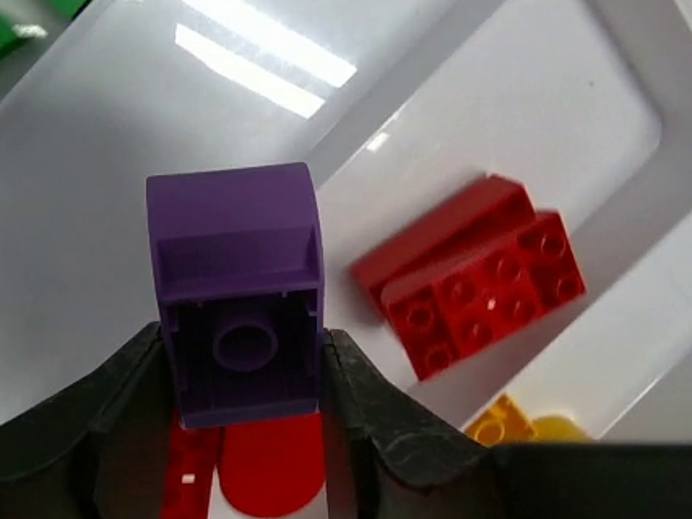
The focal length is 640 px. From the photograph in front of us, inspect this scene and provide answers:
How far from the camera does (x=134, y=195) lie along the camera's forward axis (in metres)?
0.204

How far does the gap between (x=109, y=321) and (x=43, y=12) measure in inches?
4.00

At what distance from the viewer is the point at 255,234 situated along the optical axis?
0.379 feet

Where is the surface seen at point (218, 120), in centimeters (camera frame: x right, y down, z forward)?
(-4.2, -4.5, 20.6)

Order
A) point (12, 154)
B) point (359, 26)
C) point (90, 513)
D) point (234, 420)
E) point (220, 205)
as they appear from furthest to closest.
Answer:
point (359, 26)
point (12, 154)
point (234, 420)
point (220, 205)
point (90, 513)

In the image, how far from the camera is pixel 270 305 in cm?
13.4

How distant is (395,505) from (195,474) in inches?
7.12

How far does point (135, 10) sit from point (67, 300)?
0.097 m

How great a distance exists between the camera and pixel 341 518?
0.317ft

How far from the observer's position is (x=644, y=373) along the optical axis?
309 millimetres

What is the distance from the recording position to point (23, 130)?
7.33 inches

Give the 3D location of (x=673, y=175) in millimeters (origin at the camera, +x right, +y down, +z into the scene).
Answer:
(120, -31, 250)

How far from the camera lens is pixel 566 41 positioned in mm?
238

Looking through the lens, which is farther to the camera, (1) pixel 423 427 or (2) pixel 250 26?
(2) pixel 250 26

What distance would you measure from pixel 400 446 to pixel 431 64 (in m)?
0.149

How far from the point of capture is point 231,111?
0.206 meters

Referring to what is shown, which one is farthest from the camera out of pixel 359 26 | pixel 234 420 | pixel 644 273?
pixel 644 273

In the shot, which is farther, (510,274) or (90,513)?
(510,274)

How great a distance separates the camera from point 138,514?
0.333 feet

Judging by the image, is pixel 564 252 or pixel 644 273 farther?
pixel 644 273

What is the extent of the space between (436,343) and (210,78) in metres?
0.112

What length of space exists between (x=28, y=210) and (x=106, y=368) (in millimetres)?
110

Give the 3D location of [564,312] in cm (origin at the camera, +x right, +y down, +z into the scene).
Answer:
(7.8, 1.9, 23.9)
